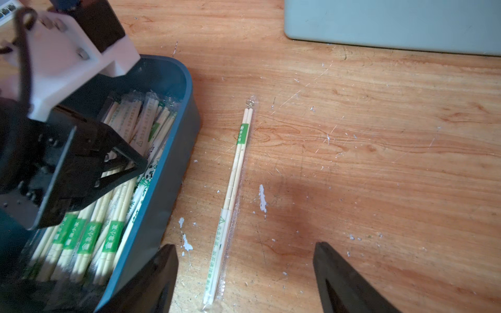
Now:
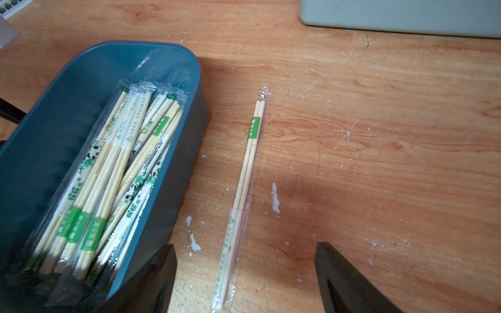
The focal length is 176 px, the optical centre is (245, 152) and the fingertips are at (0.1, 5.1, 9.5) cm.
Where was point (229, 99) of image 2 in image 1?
[219, 107]
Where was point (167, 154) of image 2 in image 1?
[160, 158]
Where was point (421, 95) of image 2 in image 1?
[391, 103]
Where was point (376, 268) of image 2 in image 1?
[353, 259]
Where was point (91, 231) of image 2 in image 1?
[88, 235]
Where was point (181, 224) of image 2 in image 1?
[174, 225]
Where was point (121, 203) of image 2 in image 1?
[116, 206]
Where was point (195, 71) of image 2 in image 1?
[187, 81]
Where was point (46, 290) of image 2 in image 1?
[44, 297]
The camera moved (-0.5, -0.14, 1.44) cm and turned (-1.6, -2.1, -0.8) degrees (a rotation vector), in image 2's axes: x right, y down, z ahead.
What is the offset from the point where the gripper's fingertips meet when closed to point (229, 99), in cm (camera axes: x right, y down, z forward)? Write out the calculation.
Same point in image 1: (219, 107)
Lens distortion: small
Without the rotation = (219, 107) rotated by (1.6, 2.1, 0.8) degrees = (226, 102)
Disparity in x = 226 - 229 = -3 px, too small to triangulate
Estimated depth ≈ 22.9 cm
Right of the camera ≈ -2.1 cm
Down from the camera ≈ -6.5 cm
Offset = (right, down, depth) - fingertips = (-2.1, -6.5, 22.9) - (0.1, 5.1, 9.5) = (-2.2, -11.6, 13.4) cm
If I closed now, would that point be between the fingertips? no
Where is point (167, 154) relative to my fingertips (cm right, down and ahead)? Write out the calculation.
Same point in image 1: (160, 158)
Lens distortion: small
Without the rotation = (160, 158) rotated by (1.6, 2.1, 0.8) degrees = (168, 152)
Disparity in y = 152 - 154 = -2 px, too small to triangulate
Estimated depth ≈ 14.2 cm
Right of the camera = (x - centre x) · depth / focal length = (167 - 245) · 14.2 / 176 = -6.3 cm
Down from the camera = (y - centre y) · depth / focal length = (154 - 152) · 14.2 / 176 = 0.2 cm
Offset = (right, down, depth) - fingertips = (-6.3, 0.2, 14.2) - (0.1, 5.1, 9.5) = (-6.4, -4.9, 4.7) cm
If I closed now, would that point be between the fingertips? no
